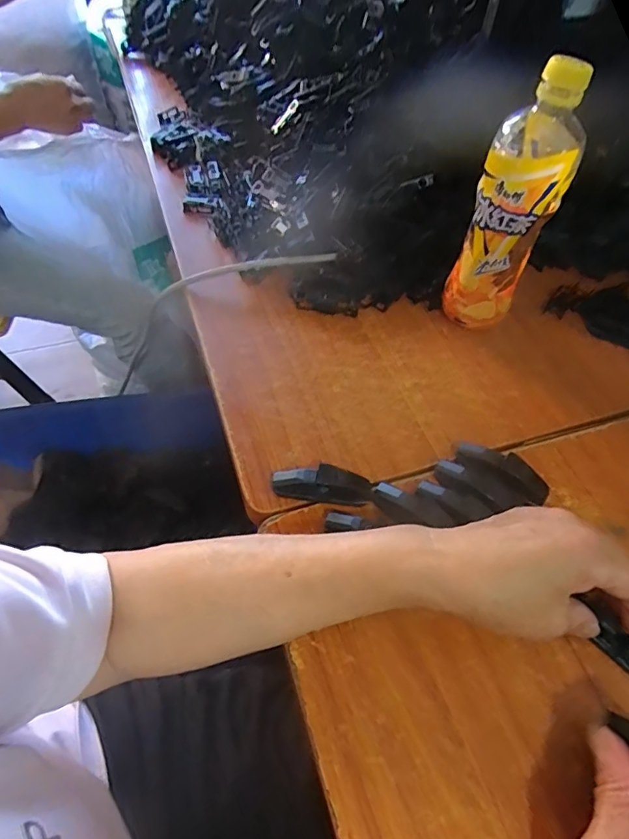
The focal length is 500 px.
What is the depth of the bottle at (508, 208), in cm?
42.8
